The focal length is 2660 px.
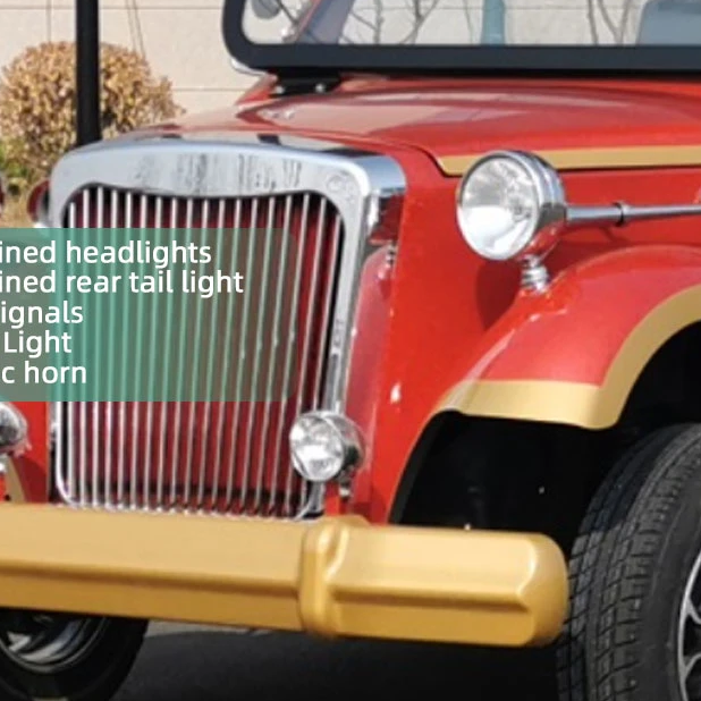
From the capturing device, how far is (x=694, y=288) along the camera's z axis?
5.25m

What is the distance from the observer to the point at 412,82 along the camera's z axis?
6.42 meters

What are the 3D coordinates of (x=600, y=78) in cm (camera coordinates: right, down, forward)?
(59, -64, 627)

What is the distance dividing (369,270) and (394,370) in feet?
0.67

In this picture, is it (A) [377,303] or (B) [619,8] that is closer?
(A) [377,303]

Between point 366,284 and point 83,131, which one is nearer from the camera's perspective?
point 366,284

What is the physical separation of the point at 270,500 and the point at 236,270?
47cm

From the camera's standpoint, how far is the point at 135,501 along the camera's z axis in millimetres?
5540

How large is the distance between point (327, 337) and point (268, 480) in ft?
1.04

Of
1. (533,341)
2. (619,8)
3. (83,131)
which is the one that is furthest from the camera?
(83,131)

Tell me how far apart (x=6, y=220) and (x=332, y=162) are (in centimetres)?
153

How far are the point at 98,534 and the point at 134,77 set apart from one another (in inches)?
508

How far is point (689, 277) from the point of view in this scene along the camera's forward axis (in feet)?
17.4

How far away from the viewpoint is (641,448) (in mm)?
5217

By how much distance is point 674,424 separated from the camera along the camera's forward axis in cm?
551

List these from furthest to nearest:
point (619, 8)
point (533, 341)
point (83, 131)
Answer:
point (83, 131)
point (619, 8)
point (533, 341)

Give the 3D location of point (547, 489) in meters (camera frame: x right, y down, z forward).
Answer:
(0.41, 0.29, 5.50)

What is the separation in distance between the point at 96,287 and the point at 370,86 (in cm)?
112

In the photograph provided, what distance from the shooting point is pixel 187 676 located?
686cm

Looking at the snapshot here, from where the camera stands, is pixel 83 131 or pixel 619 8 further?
pixel 83 131

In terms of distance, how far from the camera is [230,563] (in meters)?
5.02

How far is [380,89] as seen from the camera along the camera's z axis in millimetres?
6369

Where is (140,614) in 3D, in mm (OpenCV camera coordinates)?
(-408, 511, 5152)
